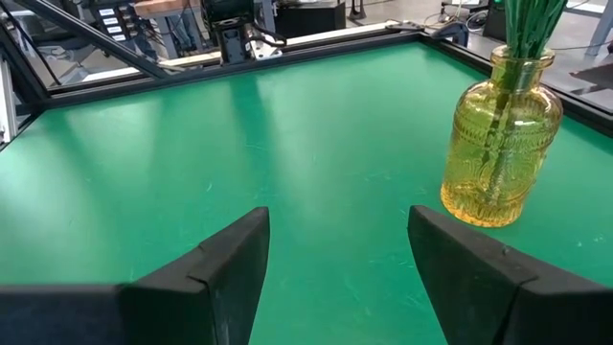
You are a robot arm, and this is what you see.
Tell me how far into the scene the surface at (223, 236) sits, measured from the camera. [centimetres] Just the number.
8.1
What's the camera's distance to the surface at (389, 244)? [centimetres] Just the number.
24.5
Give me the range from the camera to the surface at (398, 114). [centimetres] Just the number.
40.1
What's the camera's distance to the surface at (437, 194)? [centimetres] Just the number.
28.2
